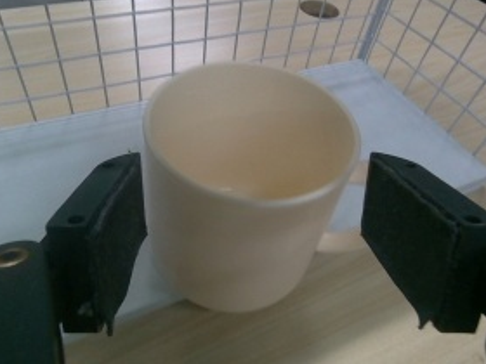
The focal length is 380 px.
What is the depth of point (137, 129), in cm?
26.7
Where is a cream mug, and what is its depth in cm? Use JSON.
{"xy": [250, 151], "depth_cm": 20.0}
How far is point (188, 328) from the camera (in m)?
0.192
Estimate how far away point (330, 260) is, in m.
0.226
